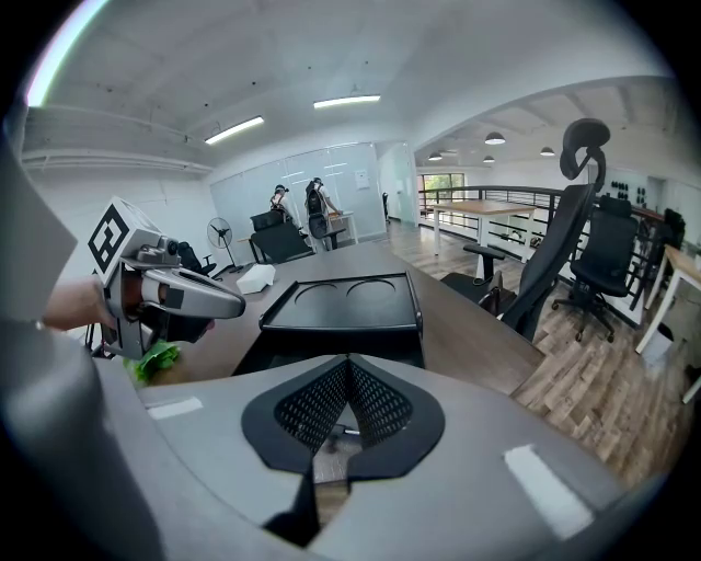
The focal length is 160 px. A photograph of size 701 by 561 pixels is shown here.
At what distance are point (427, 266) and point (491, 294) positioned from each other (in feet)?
5.123

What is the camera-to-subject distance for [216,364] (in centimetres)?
25.3

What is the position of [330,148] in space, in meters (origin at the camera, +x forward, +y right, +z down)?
(2.964, -0.452, -2.656)

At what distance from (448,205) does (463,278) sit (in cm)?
122.6

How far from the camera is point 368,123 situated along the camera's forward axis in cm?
280.5

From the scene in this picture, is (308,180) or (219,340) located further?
(308,180)

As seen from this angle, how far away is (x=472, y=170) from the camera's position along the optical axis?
3.383 meters

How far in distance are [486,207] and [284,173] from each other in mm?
3605

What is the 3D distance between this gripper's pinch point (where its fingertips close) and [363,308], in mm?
135

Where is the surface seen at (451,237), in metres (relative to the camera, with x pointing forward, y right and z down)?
(2.875, 1.930, -0.731)

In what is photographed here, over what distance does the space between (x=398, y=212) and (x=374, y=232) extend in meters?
1.254

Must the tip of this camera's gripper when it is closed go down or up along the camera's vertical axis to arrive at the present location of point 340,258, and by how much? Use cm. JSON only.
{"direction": "up", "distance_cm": 12.4}

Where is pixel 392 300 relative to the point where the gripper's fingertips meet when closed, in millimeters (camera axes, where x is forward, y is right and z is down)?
(134, 68, -15)

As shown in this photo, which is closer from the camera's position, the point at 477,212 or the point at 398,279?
the point at 398,279

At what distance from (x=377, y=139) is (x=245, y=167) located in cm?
293.1

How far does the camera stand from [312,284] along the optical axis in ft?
1.135

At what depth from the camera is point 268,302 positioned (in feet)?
1.478

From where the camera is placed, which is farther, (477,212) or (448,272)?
(448,272)

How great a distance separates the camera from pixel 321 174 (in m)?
3.161

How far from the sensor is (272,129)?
8.600 feet

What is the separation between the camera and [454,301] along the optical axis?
303 millimetres

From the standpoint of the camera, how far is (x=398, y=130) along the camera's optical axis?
292.8 centimetres

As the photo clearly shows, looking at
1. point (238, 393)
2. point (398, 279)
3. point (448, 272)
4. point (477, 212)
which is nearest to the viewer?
point (238, 393)

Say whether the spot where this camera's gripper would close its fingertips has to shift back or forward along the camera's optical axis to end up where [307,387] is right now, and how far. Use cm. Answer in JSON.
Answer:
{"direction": "back", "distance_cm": 3.9}

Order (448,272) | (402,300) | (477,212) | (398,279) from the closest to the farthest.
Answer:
1. (402,300)
2. (398,279)
3. (477,212)
4. (448,272)

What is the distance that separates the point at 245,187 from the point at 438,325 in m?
4.274

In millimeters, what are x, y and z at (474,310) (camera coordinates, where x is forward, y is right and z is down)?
(266, 231, 67)
